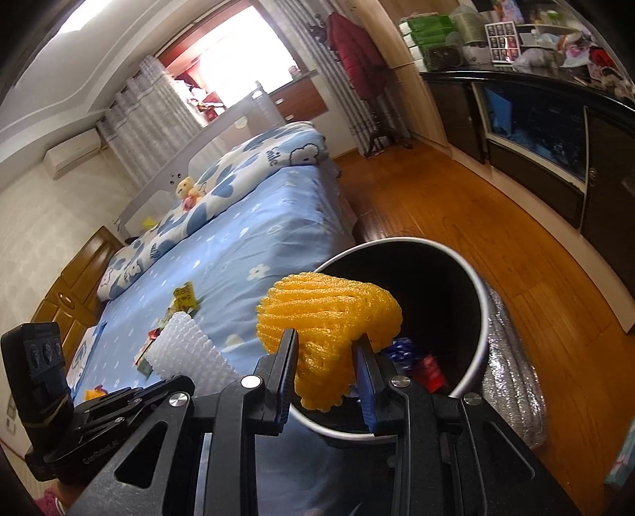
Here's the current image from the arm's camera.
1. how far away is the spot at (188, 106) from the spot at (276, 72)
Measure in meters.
It comes to 0.756 m.
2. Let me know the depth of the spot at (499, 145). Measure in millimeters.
Approximately 687 mm.
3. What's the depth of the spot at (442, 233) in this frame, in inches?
35.1 in or so.
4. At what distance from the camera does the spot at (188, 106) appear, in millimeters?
Depth: 1342 mm.
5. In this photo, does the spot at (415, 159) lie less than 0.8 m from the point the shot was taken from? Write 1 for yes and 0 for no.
0
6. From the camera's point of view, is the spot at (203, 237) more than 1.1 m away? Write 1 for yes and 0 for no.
0
